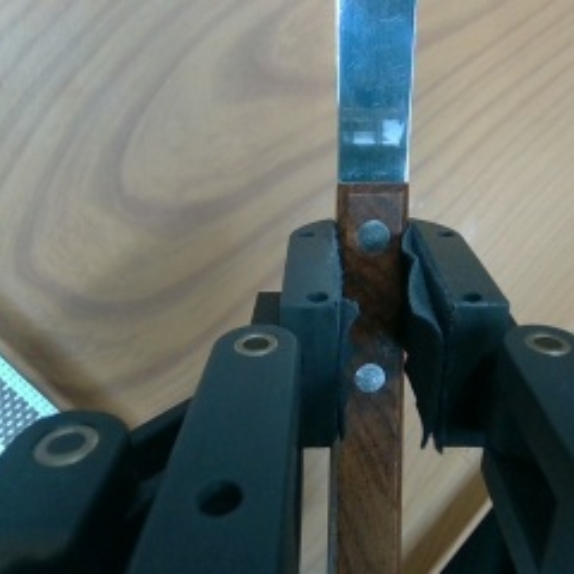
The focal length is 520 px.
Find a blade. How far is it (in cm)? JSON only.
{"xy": [364, 161], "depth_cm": 9.6}
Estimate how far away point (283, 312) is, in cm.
7.9
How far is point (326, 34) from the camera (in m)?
0.164
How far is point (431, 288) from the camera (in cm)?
9.0
